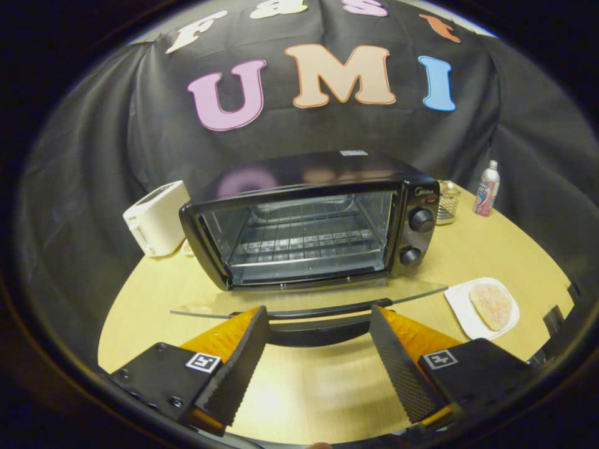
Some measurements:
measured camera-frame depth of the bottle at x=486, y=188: 382 mm
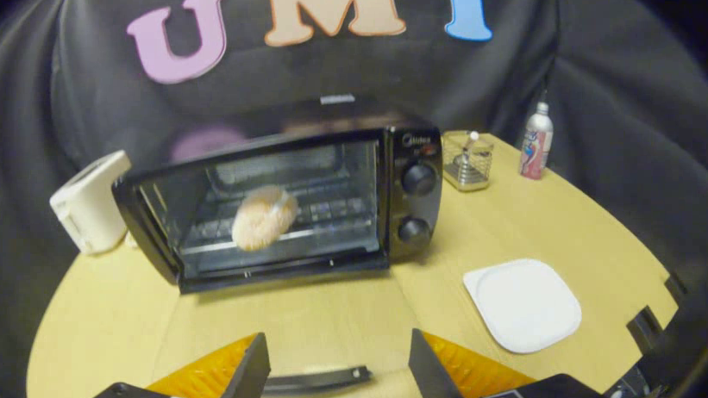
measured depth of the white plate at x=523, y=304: 262 mm
